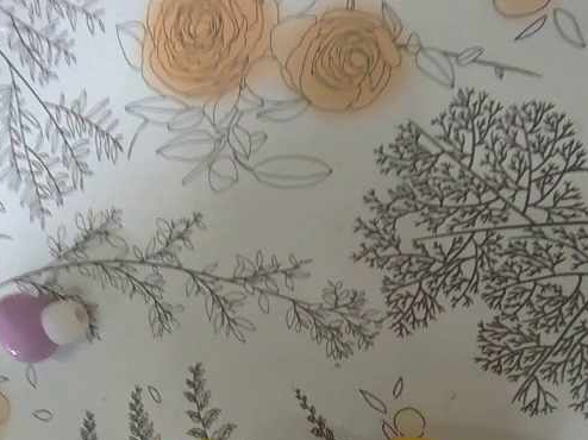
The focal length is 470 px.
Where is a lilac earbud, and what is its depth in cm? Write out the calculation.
Location: (30, 326)
Edge pixels: (33, 362), (42, 298)
Span in pixels = √((42 - 33)² + (362 - 298)²) = 65 px
Actual span ≈ 1.8 cm
Depth = focal length × actual span / span in pixels = 470 × 1.8 / 65 = 13.0 cm
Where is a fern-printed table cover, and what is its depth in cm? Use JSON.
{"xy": [342, 226], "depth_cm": 11.5}
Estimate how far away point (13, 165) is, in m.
0.145
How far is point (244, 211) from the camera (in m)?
0.122
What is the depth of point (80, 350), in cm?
13.5
